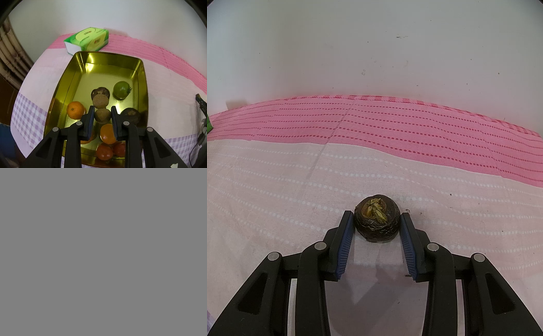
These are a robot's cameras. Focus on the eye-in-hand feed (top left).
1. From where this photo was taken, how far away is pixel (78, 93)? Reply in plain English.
Roughly 18.7 centimeters.
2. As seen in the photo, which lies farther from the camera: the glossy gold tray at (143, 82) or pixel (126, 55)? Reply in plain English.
Pixel (126, 55) is deeper.
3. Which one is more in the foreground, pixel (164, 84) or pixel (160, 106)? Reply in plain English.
Pretty sure it's pixel (160, 106).
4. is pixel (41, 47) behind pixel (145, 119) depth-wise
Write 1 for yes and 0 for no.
1
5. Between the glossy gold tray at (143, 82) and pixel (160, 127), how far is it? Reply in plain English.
They're about 12.3 centimeters apart.
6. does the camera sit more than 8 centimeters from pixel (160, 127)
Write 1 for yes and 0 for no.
1
